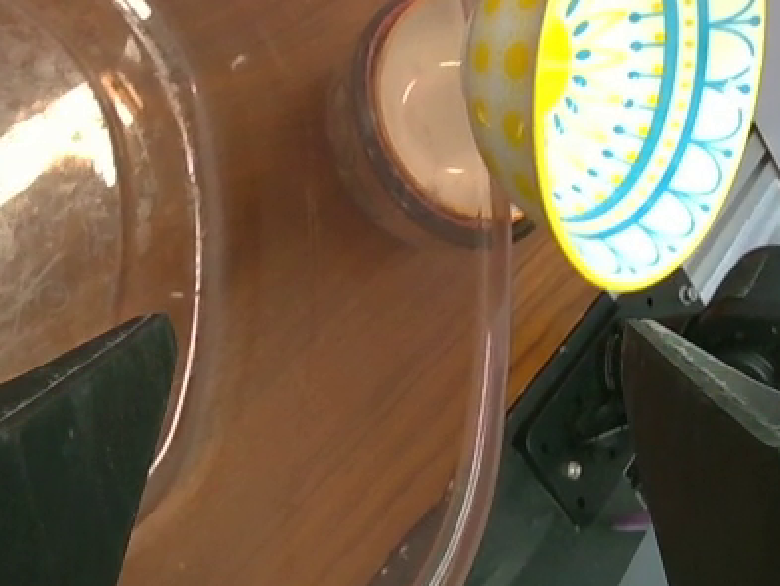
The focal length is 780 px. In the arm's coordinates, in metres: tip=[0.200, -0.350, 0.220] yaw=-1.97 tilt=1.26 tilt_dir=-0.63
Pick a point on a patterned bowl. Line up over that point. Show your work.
Patterned bowl: pixel (638, 92)
Where the gripper would land: (104, 416)
Error right in the image ≈ 0.095 m
Error up in the image ≈ 0.089 m
Image right, in the arm's axes = (cos(yaw), sin(yaw)) = (cos(-1.97), sin(-1.97)) = (-0.389, -0.921)
Image up, in the arm's axes = (-sin(yaw), cos(yaw)) = (0.921, -0.389)
Move = error right · image right + error up · image up = 0.095 · (-0.389, -0.921) + 0.089 · (0.921, -0.389) = (0.045, -0.122) m
Goal = tip + move = (0.200, -0.350) + (0.045, -0.122) = (0.245, -0.472) m
Length of the move = √(0.045² + (-0.122)²) = 0.130 m
Lined up to begin with (within 0.02 m)? 0.130 ≥ 0.02, so no
